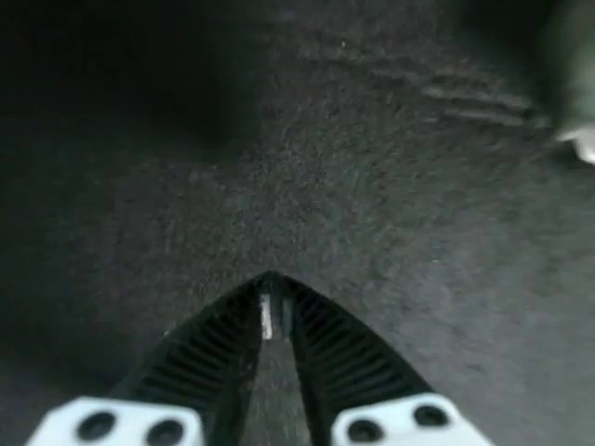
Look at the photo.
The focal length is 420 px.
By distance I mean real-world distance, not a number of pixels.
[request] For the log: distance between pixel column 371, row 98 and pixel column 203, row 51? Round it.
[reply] The 3D distance between pixel column 371, row 98 and pixel column 203, row 51 comes to 7 cm.
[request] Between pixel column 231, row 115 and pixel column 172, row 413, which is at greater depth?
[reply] Between pixel column 231, row 115 and pixel column 172, row 413, the one lying at greater depth is pixel column 231, row 115.
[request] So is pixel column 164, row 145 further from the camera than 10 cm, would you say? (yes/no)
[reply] Yes
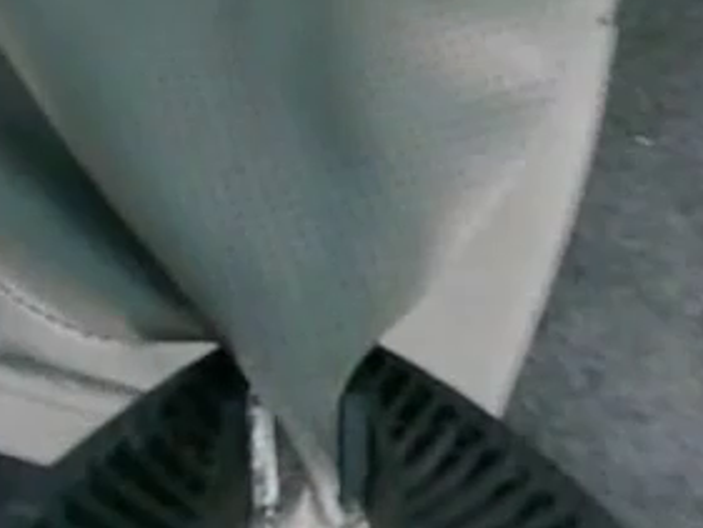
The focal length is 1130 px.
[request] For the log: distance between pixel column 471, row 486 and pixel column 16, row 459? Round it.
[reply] The 3D distance between pixel column 471, row 486 and pixel column 16, row 459 comes to 12 cm.
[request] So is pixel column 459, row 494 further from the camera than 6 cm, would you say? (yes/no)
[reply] Yes
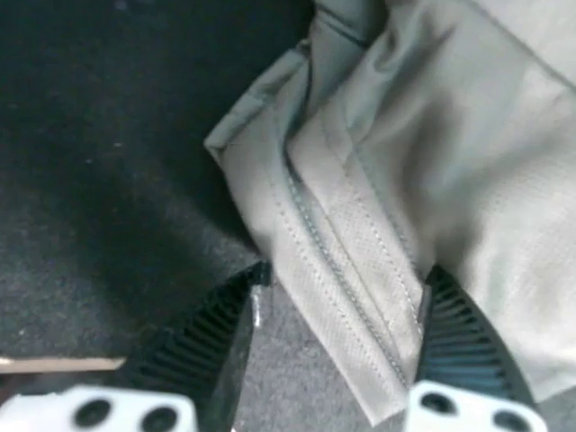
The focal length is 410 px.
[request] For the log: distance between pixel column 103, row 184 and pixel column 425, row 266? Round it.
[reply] The 3D distance between pixel column 103, row 184 and pixel column 425, row 266 comes to 10 cm.
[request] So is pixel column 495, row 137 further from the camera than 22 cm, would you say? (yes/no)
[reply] No
